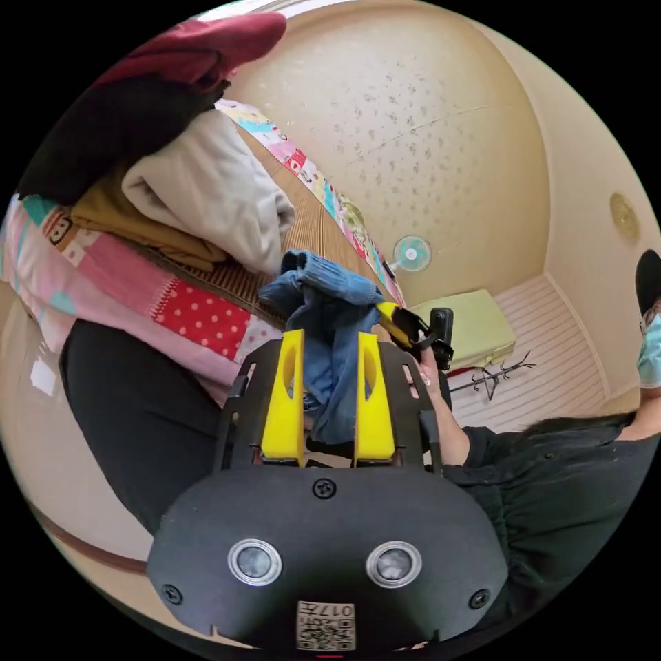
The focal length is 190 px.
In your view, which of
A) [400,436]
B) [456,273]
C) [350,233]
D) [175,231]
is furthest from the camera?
[456,273]

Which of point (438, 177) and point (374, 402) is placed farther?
point (438, 177)

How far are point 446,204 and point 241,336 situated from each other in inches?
79.11

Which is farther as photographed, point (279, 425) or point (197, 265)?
point (197, 265)

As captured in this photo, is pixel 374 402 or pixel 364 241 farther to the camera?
pixel 364 241

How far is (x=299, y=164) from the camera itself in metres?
0.846

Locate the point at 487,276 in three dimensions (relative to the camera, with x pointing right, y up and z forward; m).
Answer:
(1.947, 0.767, 1.919)

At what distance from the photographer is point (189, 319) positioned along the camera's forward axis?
19.7 cm

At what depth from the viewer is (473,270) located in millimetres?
1879

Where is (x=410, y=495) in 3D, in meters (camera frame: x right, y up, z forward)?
(0.022, -0.045, 0.042)

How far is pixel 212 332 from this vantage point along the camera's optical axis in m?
0.218

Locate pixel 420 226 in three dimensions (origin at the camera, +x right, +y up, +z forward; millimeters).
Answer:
(820, 1043, 1547)

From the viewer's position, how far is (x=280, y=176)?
1.889 ft

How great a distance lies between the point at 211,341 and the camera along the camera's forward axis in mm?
216

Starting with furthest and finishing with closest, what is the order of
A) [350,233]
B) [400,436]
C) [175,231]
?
1. [350,233]
2. [175,231]
3. [400,436]

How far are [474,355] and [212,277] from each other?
2.426 metres

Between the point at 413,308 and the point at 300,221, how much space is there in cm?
213.2

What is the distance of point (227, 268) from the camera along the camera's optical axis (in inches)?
10.24

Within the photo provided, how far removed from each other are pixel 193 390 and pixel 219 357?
53mm

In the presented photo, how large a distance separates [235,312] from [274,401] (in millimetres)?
211

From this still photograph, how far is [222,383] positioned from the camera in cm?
23.6

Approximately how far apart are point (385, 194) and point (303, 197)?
1.084 m

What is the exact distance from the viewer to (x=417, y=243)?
1.531m
